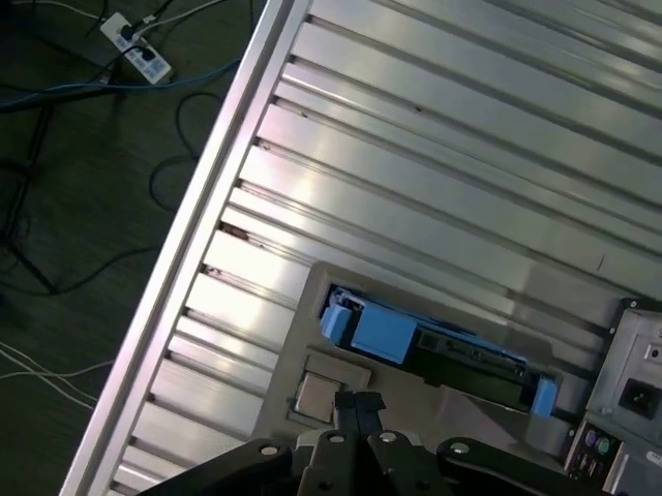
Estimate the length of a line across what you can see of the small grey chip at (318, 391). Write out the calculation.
True size ≈ 3.3 cm
Endpoints: (311, 416), (324, 376)
Apparent size = √((324 − 311)² + (416 − 376)²) = 42 px
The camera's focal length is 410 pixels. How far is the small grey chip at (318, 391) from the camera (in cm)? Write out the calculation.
Depth = focal length × true size / apparent size = 410 × 3.3 / 42 = 32.2 cm
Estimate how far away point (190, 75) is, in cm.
121.1
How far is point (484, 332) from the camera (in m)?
0.347
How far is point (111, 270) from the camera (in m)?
1.179
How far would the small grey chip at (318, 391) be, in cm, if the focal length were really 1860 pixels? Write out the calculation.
Depth = focal length × true size / apparent size = 1860 × 3.3 / 42 = 146.1 cm
